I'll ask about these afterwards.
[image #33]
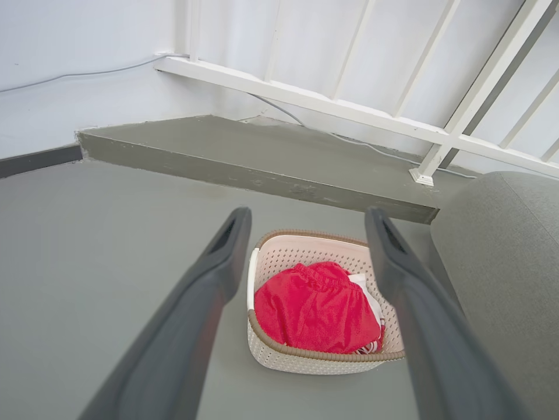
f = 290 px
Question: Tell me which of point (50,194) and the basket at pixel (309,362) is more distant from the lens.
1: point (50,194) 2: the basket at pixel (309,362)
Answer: 1

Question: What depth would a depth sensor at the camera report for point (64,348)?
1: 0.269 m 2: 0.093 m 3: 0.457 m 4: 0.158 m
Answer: 3

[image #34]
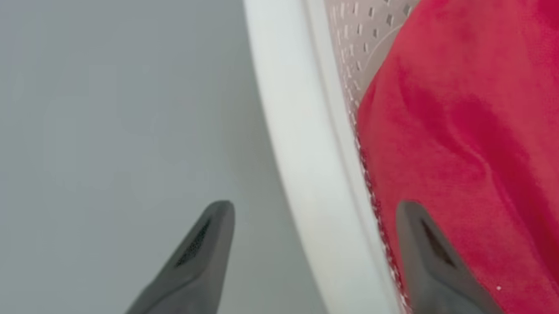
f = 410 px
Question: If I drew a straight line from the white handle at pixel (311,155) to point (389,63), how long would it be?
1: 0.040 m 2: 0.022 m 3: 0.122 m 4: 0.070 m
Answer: 3

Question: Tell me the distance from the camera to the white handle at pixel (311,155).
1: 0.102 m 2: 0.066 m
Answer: 2

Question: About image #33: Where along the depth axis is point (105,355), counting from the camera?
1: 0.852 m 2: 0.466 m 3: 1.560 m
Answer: 2

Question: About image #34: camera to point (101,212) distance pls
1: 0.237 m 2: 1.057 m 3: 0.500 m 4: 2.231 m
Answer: 1

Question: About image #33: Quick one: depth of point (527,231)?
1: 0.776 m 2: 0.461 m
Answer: 2

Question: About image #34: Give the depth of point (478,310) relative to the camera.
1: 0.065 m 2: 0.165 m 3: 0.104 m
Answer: 1

